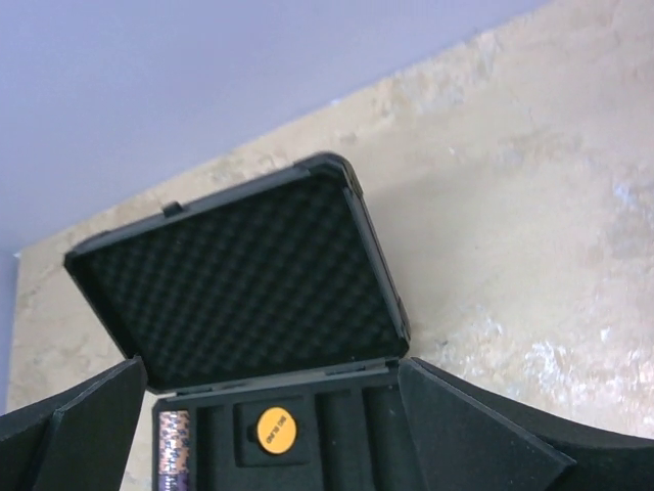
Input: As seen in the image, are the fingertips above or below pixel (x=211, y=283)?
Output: The fingertips appear below pixel (x=211, y=283) in the image.
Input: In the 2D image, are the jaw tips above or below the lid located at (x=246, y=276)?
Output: In the 2D image, the jaw tips are below the lid located at (x=246, y=276).
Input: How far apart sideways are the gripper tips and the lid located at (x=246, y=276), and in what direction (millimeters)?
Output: Estimate: 27 millimeters to the left.
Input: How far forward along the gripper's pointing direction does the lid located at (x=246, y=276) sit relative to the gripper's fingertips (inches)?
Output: That'd be 9.3 inches.
